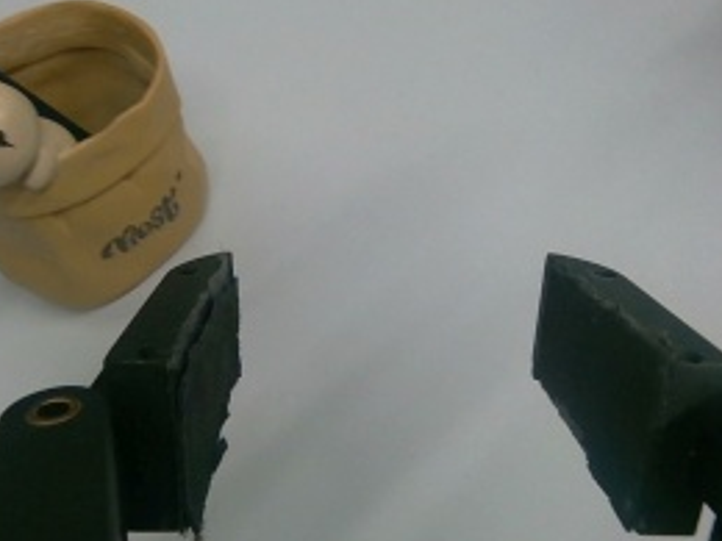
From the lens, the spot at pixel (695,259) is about 0.252 meters away.
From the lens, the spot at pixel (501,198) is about 0.263 meters away.
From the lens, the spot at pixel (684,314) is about 0.240 meters away.
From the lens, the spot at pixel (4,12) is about 0.305 meters away.
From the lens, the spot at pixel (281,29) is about 0.308 meters away.
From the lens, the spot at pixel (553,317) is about 0.096 meters away.
